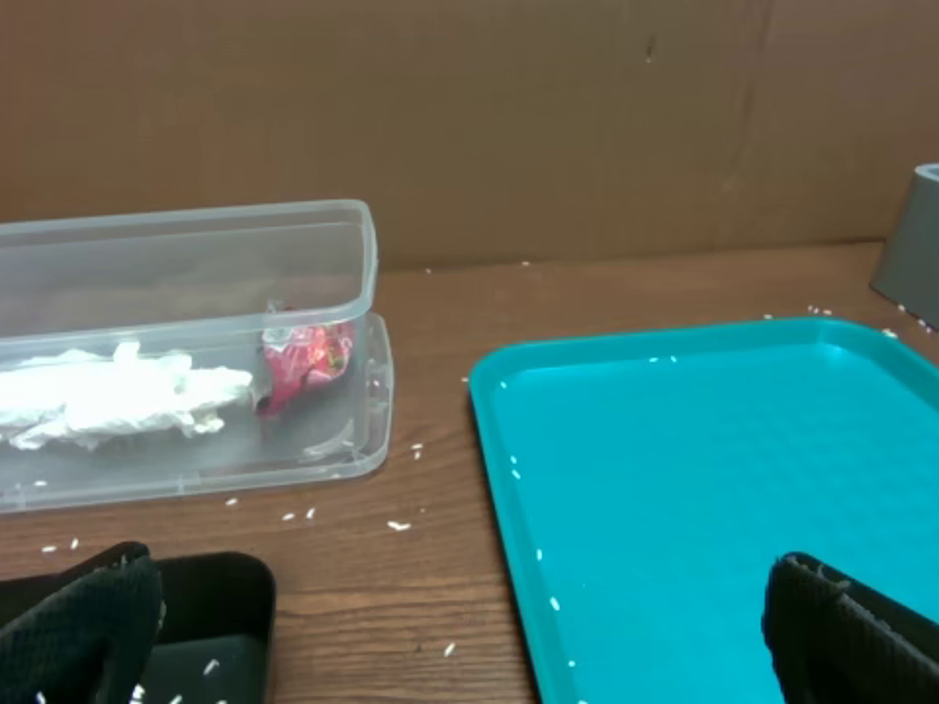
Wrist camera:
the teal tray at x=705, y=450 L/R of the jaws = Right
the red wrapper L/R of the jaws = Left
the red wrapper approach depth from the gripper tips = 21.8 cm
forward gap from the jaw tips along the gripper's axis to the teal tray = 23.8 cm
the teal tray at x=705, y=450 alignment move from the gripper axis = 14.1 cm to the right; 14.2 cm down
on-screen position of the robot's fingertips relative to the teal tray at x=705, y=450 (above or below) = Below
